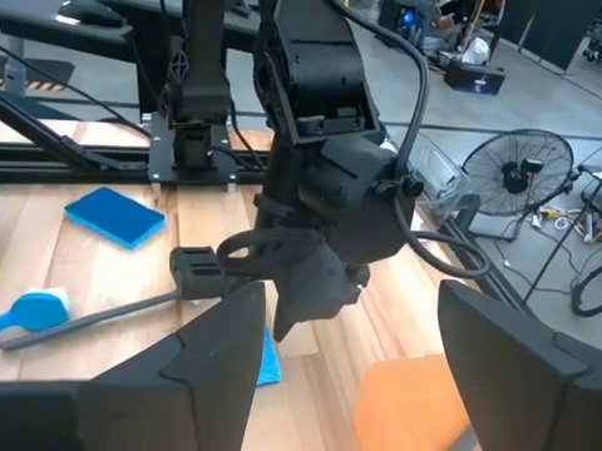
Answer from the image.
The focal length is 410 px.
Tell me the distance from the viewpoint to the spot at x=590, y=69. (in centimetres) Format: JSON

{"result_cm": 534.3}

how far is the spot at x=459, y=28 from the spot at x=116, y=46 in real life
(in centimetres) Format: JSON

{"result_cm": 445.1}

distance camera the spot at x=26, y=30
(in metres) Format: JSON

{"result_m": 0.885}

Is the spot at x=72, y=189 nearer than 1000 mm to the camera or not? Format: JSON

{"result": true}

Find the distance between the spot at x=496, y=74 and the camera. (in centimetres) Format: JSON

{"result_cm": 396.1}

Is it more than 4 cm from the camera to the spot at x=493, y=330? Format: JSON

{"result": true}

